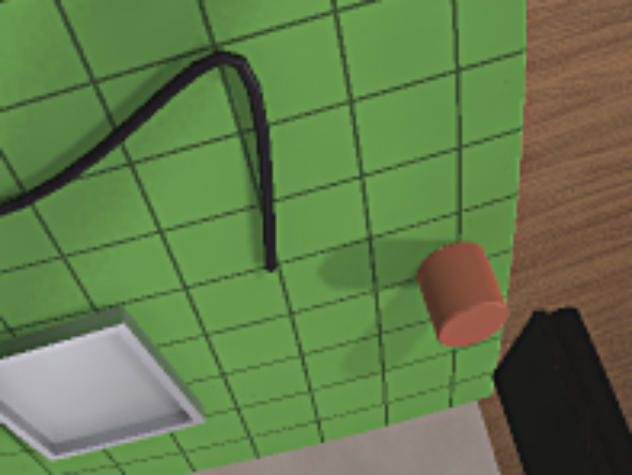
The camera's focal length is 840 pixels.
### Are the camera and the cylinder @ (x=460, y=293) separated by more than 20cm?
yes

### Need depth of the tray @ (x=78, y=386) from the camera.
49.0cm

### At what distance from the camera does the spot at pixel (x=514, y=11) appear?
34.6cm

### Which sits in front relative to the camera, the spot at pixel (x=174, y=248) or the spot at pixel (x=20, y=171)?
the spot at pixel (x=20, y=171)

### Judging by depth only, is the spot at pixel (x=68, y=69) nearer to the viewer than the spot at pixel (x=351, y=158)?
yes

